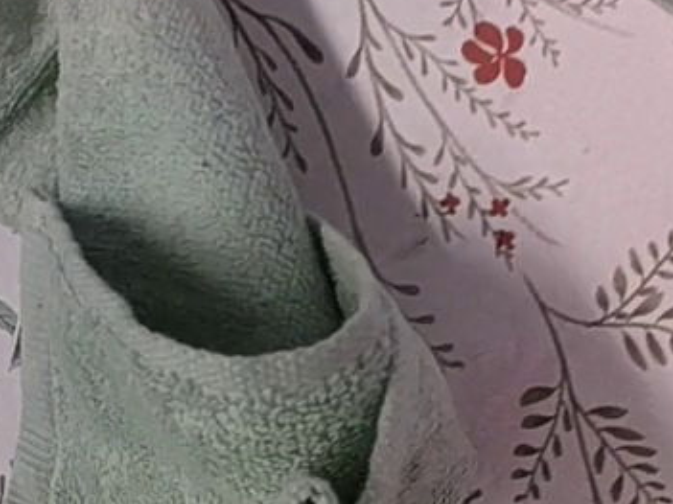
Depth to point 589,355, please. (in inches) 4.8 inches
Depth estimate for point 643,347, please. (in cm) 11.8 centimetres
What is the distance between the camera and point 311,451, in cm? 9.1 centimetres
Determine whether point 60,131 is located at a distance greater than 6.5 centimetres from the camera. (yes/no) yes
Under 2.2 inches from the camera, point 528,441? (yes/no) no
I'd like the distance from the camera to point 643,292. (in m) 0.118 metres
